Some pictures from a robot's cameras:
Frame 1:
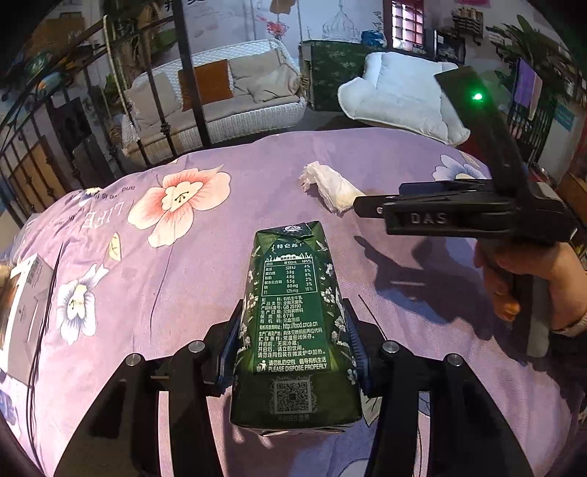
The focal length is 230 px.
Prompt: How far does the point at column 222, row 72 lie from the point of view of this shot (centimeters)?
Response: 116 cm

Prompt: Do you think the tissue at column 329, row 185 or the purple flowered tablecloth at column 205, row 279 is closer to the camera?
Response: The purple flowered tablecloth

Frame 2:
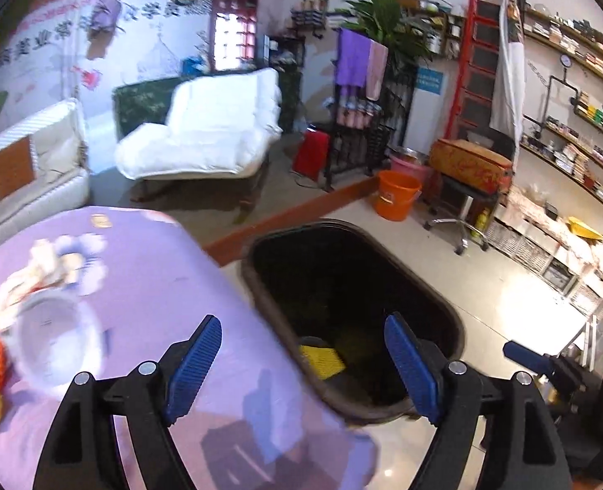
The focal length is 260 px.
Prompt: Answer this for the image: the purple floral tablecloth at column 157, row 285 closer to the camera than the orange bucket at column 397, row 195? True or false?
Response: True

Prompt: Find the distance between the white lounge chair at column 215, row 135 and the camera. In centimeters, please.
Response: 127 cm

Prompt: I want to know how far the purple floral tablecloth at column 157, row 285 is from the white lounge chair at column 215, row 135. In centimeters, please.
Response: 127 cm

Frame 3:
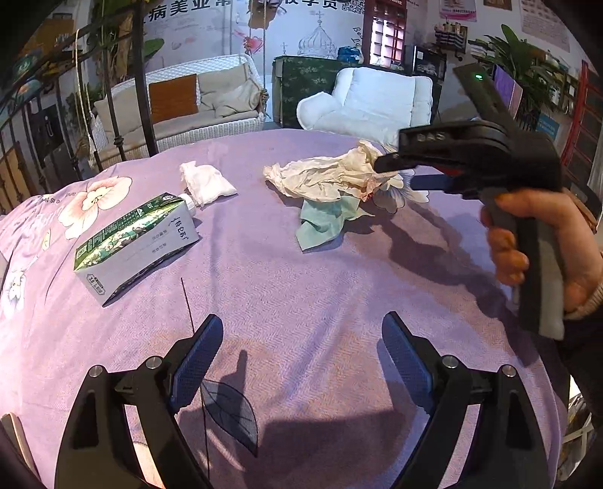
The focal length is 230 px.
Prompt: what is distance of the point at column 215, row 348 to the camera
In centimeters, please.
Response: 10 cm

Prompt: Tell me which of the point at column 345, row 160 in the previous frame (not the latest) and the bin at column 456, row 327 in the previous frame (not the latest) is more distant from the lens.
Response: The point at column 345, row 160 in the previous frame (not the latest)

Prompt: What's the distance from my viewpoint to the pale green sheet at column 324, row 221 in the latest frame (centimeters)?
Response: 23 cm

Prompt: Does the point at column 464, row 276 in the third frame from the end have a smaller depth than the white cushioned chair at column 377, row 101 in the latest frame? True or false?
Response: True

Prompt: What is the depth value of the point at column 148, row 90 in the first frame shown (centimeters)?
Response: 102 cm

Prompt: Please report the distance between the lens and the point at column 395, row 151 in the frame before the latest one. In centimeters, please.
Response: 176 cm

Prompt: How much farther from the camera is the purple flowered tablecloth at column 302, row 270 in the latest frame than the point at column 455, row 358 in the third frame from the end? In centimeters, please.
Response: 13 cm

